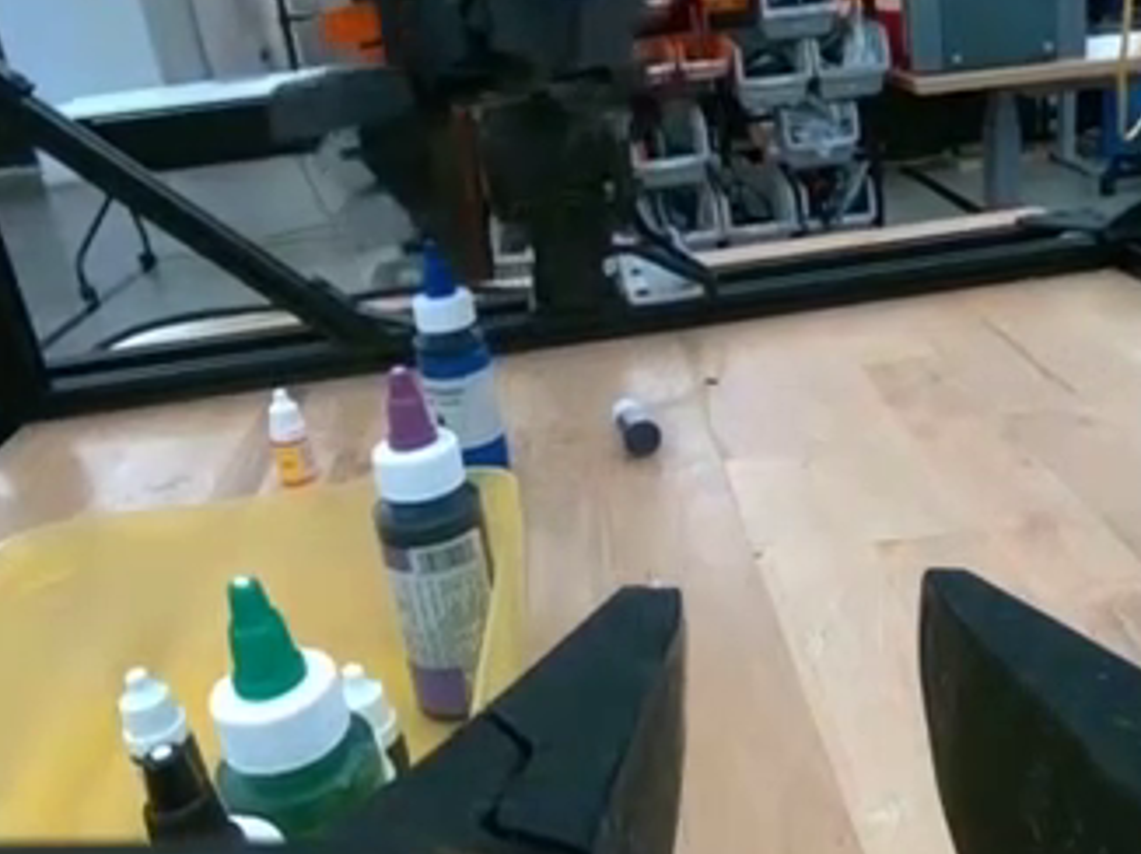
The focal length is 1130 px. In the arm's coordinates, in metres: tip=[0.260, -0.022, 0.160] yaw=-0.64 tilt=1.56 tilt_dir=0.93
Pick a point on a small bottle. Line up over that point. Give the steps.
Small bottle: pixel (428, 498)
Spot straight below the gripper: below the picture
Gap right in the picture ≈ -0.103 m
Gap up in the picture ≈ 0.222 m
Picture right, in the arm's axes = (cos(yaw), sin(yaw)) = (cos(-0.64), sin(-0.64)) = (0.802, -0.597)
Picture up, in the arm's axes = (-sin(yaw), cos(yaw)) = (0.597, 0.802)
Move = gap right × picture right + gap up × picture up = -0.103 × (0.802, -0.597) + 0.222 × (0.597, 0.802) = (0.050, 0.240) m
New position = tip + move = (0.260, -0.022) + (0.050, 0.240) = (0.310, 0.218) m
Distance to move = √(0.050² + 0.240²) = 0.245 m
Lined up already (within 0.02 m)? 0.245 ≥ 0.02, so no
